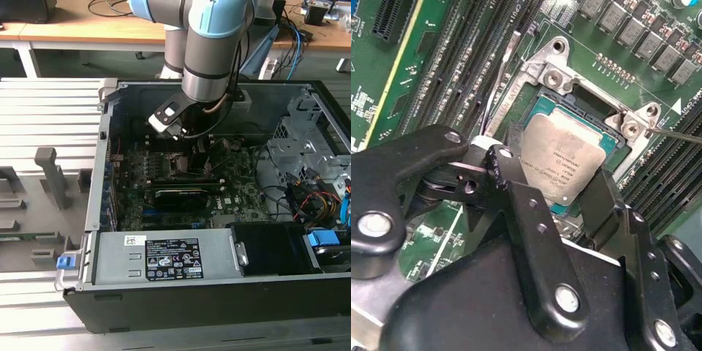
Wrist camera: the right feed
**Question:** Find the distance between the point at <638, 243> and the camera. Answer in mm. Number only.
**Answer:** 97

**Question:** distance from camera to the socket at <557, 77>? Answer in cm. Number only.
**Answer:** 13

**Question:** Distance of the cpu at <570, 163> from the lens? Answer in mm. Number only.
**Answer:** 148

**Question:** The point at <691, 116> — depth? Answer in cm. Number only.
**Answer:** 15

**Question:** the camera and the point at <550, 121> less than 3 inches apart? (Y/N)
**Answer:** N

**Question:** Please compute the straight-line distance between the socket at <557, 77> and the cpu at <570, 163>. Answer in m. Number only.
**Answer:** 0.04

